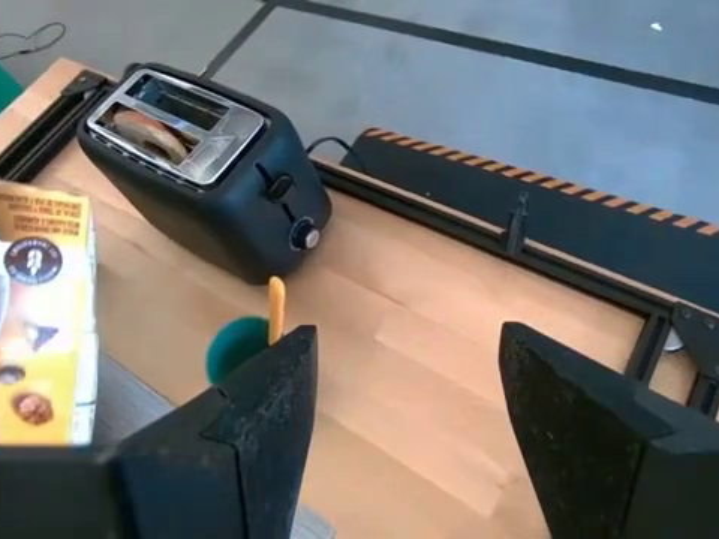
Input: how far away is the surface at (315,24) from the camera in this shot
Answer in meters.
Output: 2.142 meters
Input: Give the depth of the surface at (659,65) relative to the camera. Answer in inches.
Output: 65.1 inches
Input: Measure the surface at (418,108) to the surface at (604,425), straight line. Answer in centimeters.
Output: 183.0 centimeters
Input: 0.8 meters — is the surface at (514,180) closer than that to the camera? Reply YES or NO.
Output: NO
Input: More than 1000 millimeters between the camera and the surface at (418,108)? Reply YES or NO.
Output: YES
